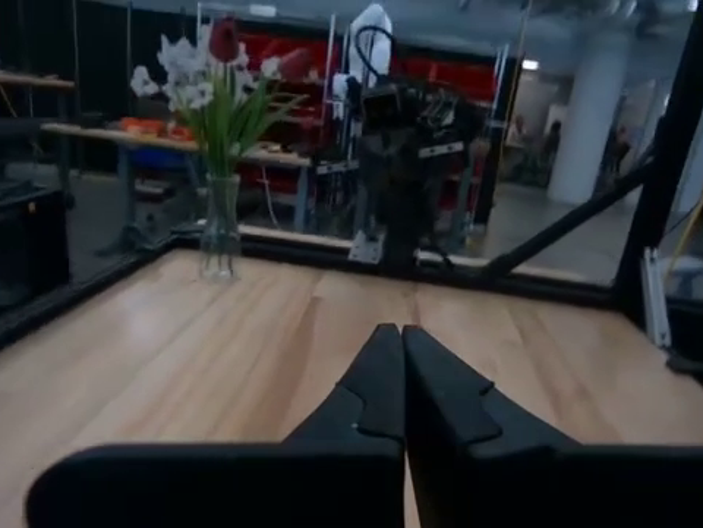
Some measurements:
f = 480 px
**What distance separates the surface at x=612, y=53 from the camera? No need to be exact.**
430 cm

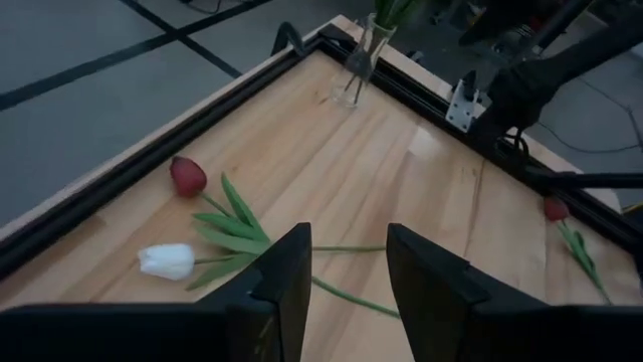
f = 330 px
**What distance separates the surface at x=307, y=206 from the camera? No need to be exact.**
41 cm

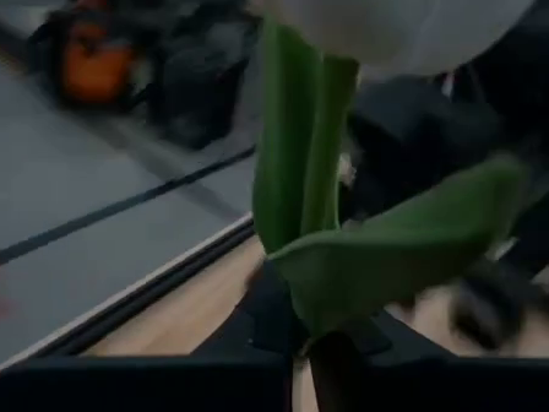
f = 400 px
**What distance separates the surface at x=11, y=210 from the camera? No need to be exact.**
177 cm

